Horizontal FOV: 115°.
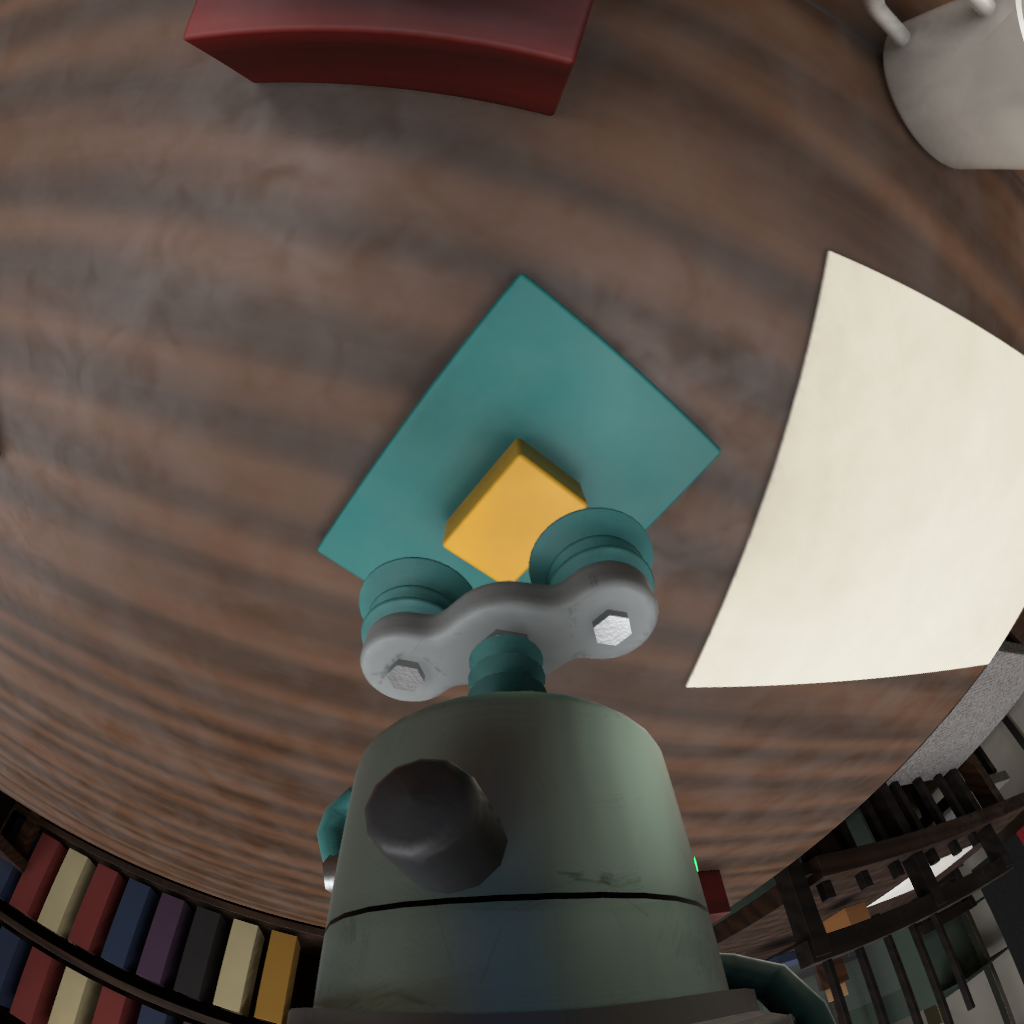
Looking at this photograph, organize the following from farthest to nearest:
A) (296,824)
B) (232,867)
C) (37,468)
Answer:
(232,867)
(296,824)
(37,468)

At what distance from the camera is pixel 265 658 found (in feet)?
0.915

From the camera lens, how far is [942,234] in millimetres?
169

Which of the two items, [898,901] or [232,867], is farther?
[898,901]

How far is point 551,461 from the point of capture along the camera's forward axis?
215 millimetres

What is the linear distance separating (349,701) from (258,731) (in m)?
0.092

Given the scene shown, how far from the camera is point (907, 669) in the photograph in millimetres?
308

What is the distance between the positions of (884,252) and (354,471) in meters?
0.280

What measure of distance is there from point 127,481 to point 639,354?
0.270 m

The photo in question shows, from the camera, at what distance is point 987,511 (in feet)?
0.798

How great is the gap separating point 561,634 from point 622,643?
0.015 meters

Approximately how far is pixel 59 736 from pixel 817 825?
0.840m

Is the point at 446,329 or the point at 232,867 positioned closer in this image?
the point at 446,329

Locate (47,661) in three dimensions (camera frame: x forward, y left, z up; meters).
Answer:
(0.291, 0.396, -0.127)

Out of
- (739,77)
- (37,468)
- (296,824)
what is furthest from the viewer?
(296,824)

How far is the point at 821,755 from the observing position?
356 mm

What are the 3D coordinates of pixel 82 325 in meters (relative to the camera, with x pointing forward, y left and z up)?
(0.182, 0.219, 0.095)

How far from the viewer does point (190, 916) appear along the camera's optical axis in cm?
116.3

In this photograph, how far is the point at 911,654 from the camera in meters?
0.300

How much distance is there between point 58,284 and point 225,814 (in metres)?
0.468

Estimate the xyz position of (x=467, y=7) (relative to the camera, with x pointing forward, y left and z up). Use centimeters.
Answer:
(9.4, 1.3, 14.5)

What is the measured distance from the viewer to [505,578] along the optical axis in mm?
215
